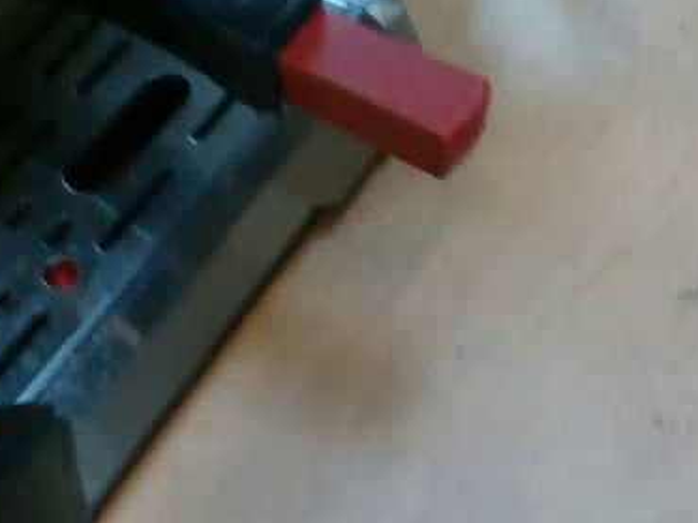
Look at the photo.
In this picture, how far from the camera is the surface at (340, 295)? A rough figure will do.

16 inches

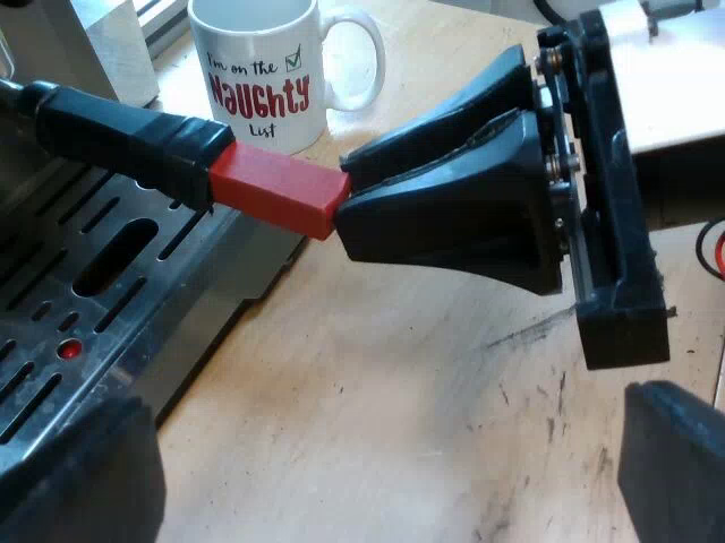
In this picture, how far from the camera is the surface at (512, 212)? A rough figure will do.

8 inches

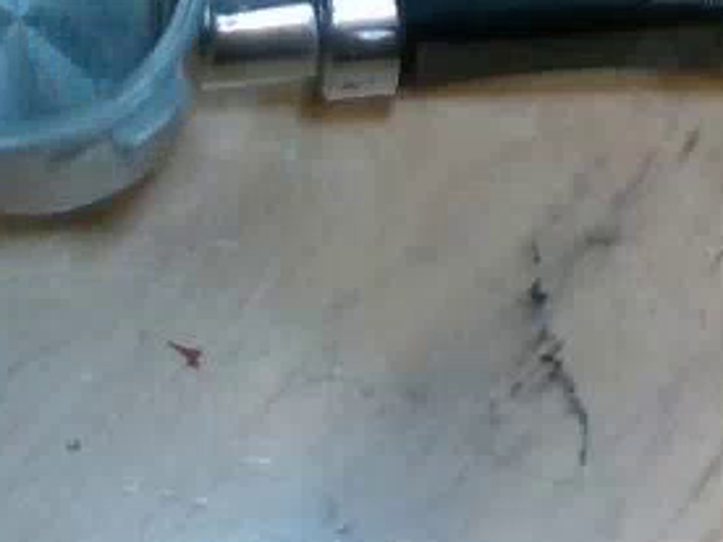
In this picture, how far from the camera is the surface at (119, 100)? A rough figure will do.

9 inches

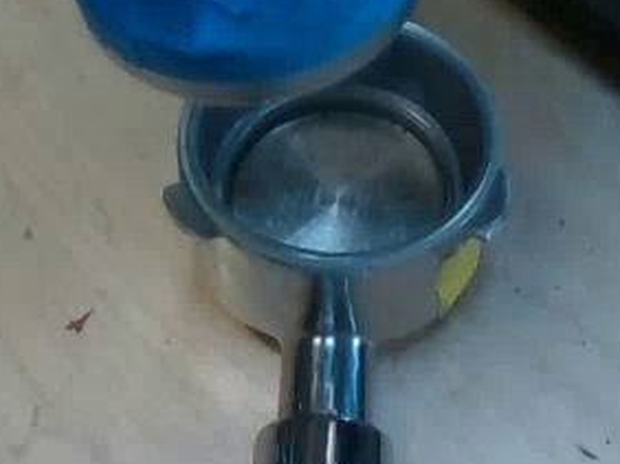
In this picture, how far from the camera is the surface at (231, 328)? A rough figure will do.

11 inches

